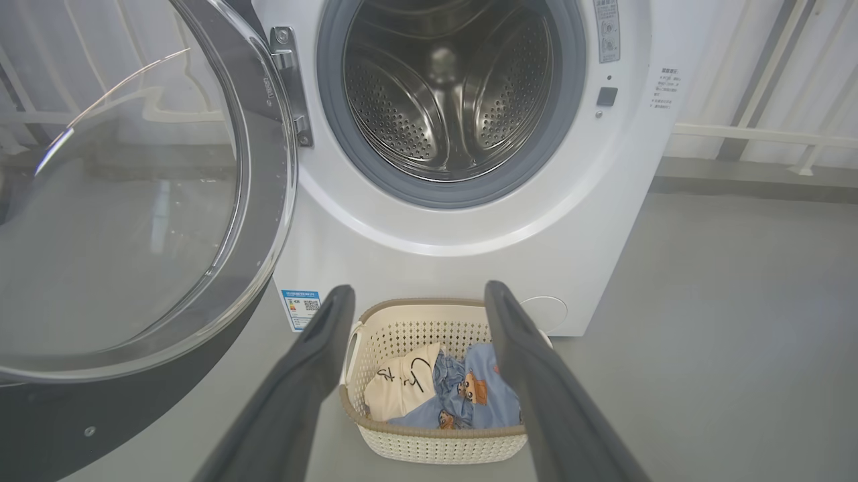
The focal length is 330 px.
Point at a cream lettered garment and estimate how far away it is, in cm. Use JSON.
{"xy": [400, 387], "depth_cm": 48.6}
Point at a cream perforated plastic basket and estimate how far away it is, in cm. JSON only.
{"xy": [400, 325], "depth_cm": 57.5}
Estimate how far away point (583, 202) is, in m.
0.475
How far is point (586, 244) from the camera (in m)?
0.517
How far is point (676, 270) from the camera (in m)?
0.851
